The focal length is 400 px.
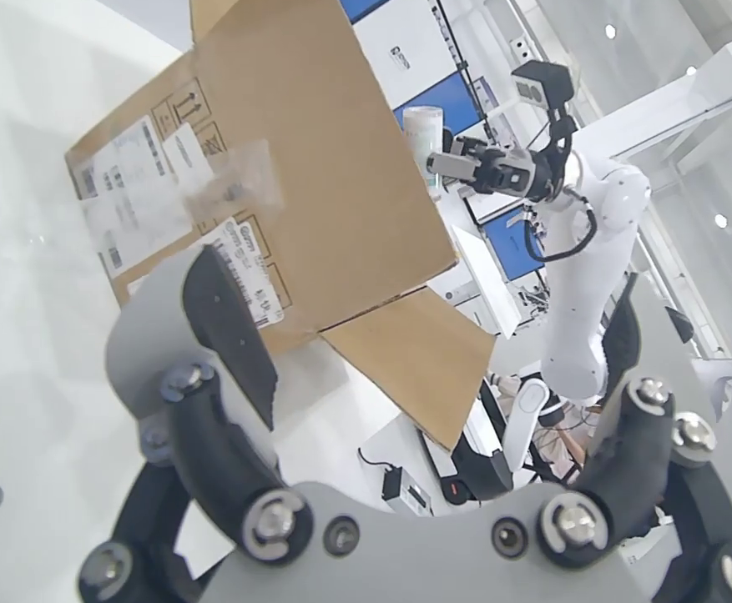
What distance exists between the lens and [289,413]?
0.479 meters

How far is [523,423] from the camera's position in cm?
203.5

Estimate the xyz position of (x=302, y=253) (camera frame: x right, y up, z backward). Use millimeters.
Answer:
(-43, 33, -280)

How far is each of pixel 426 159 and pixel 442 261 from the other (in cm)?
23.0

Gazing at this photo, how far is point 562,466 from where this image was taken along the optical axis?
2.449 metres

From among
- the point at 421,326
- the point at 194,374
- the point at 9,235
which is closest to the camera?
the point at 194,374

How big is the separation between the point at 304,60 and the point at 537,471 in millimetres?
2819

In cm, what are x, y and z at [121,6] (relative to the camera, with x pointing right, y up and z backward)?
(-94.3, 111.6, -147.8)

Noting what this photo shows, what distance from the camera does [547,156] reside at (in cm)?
40.9

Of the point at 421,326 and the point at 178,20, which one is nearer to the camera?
the point at 421,326

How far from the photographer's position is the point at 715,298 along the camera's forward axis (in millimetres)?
5305

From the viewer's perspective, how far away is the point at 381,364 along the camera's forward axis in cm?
30.2

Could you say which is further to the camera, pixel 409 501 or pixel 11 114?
pixel 409 501

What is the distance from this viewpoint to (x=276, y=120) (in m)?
0.272

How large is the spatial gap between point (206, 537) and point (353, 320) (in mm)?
206

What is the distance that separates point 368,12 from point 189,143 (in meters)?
3.242

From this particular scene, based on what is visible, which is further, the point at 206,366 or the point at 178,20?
the point at 178,20

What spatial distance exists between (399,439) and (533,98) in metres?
1.801

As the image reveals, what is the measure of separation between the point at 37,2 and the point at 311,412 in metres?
0.515

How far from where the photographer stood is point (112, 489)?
0.304 m

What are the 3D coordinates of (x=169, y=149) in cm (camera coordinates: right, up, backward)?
(-15.1, 11.6, -31.3)

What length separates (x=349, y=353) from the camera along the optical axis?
29.1 cm

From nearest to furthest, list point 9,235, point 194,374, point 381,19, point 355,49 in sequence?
point 194,374 < point 355,49 < point 9,235 < point 381,19
